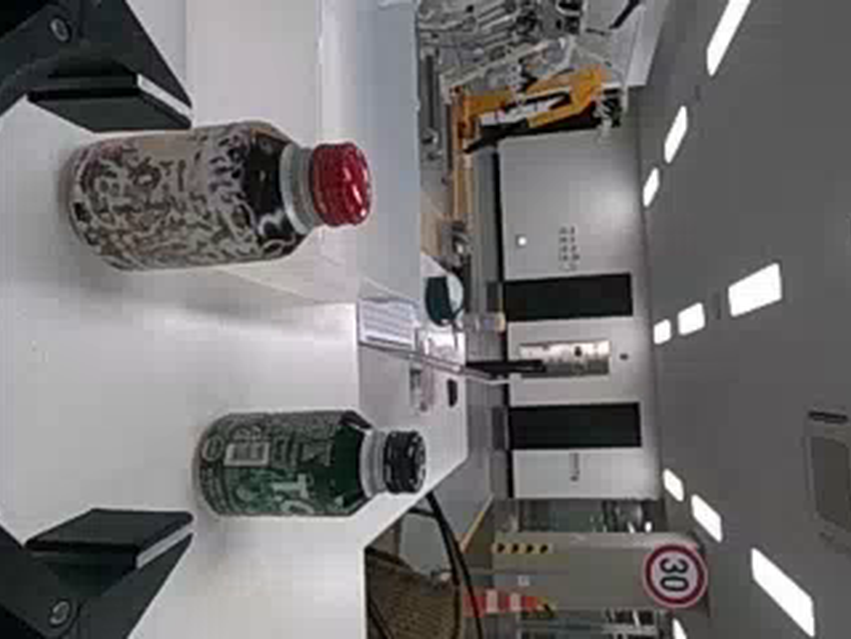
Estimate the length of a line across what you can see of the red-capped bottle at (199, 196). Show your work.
Real size ≈ 12.9 cm
Opposite edges: (69, 211), (367, 178)
Size in the image = √((367 − 69)² + (211 − 178)²) = 300 px
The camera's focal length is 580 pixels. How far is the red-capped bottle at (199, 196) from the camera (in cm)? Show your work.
Depth = focal length × real size ÷ size in the image = 580 × 12.9 ÷ 300 = 24.9 cm
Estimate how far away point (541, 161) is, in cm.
759.0
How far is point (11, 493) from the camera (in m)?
0.217
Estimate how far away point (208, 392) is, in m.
0.352
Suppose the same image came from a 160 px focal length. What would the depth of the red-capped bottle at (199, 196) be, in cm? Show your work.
Depth = focal length × real size ÷ size in the image = 160 × 12.9 ÷ 300 = 6.9 cm
